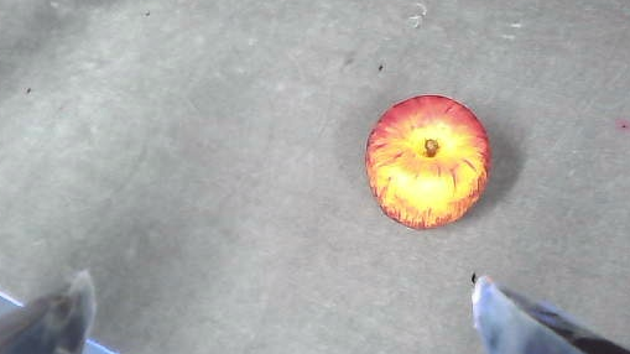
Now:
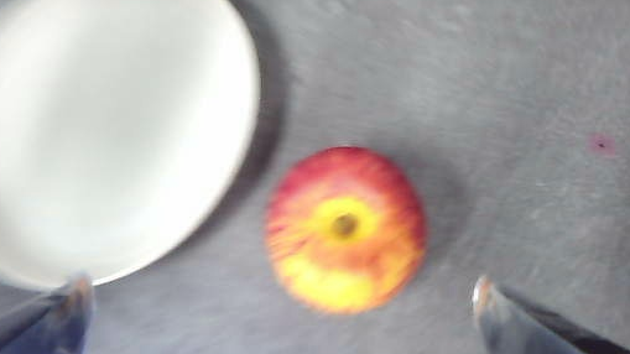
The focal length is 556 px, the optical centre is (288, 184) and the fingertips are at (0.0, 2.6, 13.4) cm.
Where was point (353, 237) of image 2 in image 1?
[436, 155]
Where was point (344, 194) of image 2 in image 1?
[432, 124]
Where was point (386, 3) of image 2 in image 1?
[456, 17]
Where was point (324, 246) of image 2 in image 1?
[414, 159]
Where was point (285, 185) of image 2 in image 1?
[386, 116]
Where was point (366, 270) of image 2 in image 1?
[446, 177]
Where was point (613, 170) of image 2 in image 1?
out of view
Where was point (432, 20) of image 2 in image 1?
[492, 31]
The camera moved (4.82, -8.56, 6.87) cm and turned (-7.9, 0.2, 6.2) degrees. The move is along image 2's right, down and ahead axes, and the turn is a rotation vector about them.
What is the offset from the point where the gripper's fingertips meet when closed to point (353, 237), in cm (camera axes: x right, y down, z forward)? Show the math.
In image 1: (436, 155)
Lens distortion: small
Without the rotation = (436, 155) rotated by (7.9, -0.2, -6.2) degrees = (428, 61)
Disparity in y = 61 - 237 = -176 px
Pixels from centre = 61 - 184 = -123 px
Depth = (focal length × move down - pixels from centre × move ahead) / disparity = (556 × (-8.56) - (-123) × 6.87) / (-176) = (-4759.36 - (-845.01)) / (-176) = -3914.35 / (-176) = 22.2 cm
Right of the camera = (x - centre x) × depth / focal length = (353 - 288) × 22.2 / 556 = 2.6 cm
Down from the camera = (y - centre y) × depth / focal length = (237 - 184) × 22.2 / 556 = 2.1 cm
Offset = (right, down, depth) - fingertips = (2.6, 2.1, 22.2) - (0.0, 2.6, 13.4) = (2.6, -0.5, 8.8) cm
If I closed now, would that point be between the fingertips? no
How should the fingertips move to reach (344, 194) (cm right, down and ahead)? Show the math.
In image 1: (432, 124)
Lens distortion: small
Without the rotation = (432, 124) rotated by (7.9, -0.2, -6.2) degrees = (422, 29)
Disparity in y = 29 - 194 = -165 px
Pixels from centre = 29 - 184 = -155 px
Depth = (focal length × move down - pixels from centre × move ahead) / disparity = (556 × (-8.56) - (-155) × 6.87) / (-165) = (-4759.36 - (-1064.85)) / (-165) = -3694.51 / (-165) = 22.4 cm
Right of the camera = (x - centre x) × depth / focal length = (344 - 288) × 22.4 / 556 = 2.3 cm
Down from the camera = (y - centre y) × depth / focal length = (194 - 184) × 22.4 / 556 = 0.4 cm
Offset = (right, down, depth) - fingertips = (2.3, 0.4, 22.4) - (0.0, 2.6, 13.4) = (2.3, -2.2, 9.0) cm
If I closed now, would that point be between the fingertips? no
